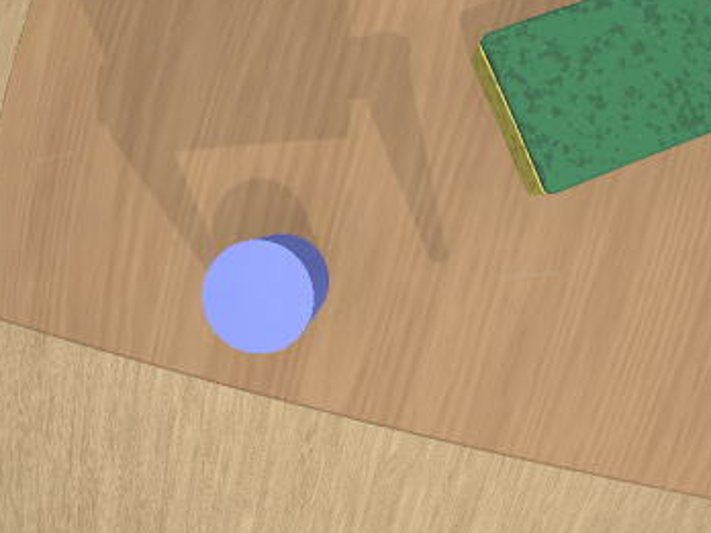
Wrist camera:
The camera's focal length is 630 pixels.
### What's the distance from my viewpoint to the sponge at pixel [613, 80]?
a: 192 millimetres
b: 839 millimetres
c: 401 millimetres
d: 92 millimetres
a

### What's the distance from my viewpoint to pixel [607, 105]?
a: 94 millimetres
b: 46 millimetres
c: 193 millimetres
d: 22 millimetres
c

### please estimate depth for the cylinder at pixel [264, 293]
a: 307 millimetres
b: 197 millimetres
c: 126 millimetres
d: 478 millimetres
b

### Find the depth of pixel [419, 309].
a: 239 millimetres
b: 378 millimetres
c: 151 millimetres
a

